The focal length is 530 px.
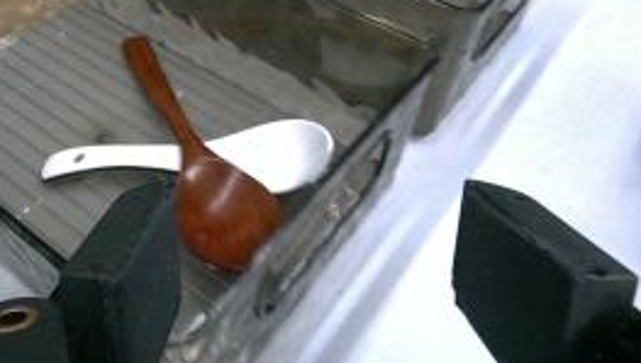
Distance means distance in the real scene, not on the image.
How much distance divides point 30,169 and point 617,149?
304 mm

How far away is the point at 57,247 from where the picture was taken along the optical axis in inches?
8.62

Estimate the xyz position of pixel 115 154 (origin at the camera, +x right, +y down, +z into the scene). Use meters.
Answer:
(-0.094, -0.012, 0.236)

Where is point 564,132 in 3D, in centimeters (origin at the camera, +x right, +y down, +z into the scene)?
(13.3, -2.7, 30.3)

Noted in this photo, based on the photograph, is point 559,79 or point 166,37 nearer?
point 166,37

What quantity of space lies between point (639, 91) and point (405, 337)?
226 mm

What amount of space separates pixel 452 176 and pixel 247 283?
6.26 inches

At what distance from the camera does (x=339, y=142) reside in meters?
0.274

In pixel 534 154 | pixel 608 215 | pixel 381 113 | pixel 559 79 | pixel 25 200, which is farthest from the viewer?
pixel 559 79

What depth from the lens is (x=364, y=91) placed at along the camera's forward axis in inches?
10.21

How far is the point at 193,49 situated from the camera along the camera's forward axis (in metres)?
0.296

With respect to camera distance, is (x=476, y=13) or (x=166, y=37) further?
(x=166, y=37)

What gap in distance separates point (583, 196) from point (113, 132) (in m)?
0.239

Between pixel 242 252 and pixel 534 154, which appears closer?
pixel 242 252

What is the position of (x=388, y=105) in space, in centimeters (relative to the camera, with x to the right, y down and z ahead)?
(2.3, -2.6, 18.7)

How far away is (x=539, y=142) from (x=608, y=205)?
4.7 cm

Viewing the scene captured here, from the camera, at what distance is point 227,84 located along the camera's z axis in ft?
0.966

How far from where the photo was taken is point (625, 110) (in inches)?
12.56

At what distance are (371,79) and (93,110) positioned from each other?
14.5cm

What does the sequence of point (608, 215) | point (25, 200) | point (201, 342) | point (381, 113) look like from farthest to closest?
point (608, 215)
point (25, 200)
point (381, 113)
point (201, 342)

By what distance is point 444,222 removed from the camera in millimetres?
254

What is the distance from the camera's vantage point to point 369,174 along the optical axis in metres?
0.220

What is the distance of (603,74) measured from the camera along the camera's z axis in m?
0.338
